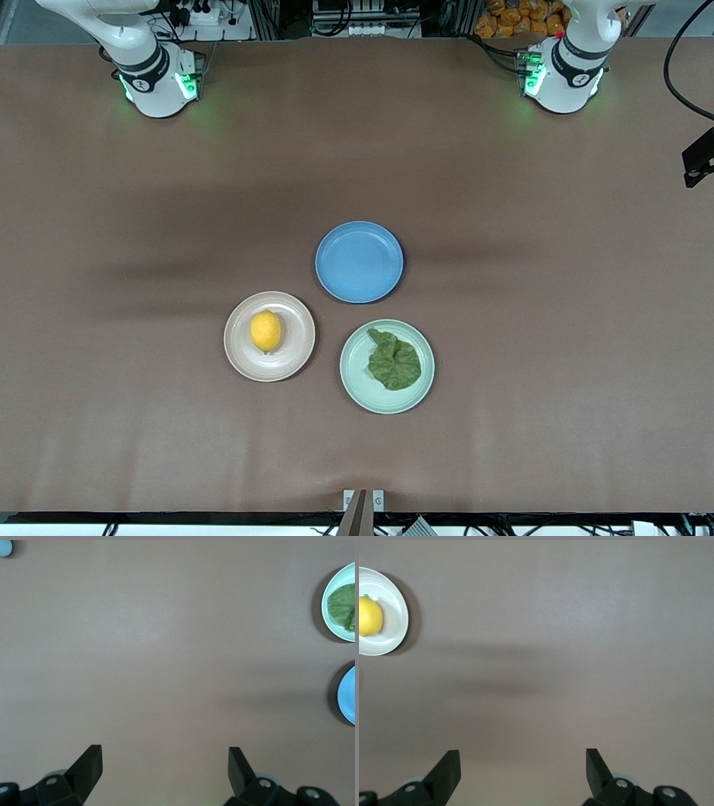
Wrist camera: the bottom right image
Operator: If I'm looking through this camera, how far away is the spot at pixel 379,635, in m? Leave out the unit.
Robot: 0.522
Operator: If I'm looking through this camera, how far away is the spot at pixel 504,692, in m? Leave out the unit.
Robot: 0.549
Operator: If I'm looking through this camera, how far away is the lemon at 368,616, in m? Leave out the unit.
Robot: 0.465
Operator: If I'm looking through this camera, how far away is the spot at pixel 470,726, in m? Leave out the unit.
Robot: 0.574
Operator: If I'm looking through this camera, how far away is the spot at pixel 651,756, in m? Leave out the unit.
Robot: 0.572
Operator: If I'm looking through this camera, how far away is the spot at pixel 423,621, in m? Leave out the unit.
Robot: 0.519
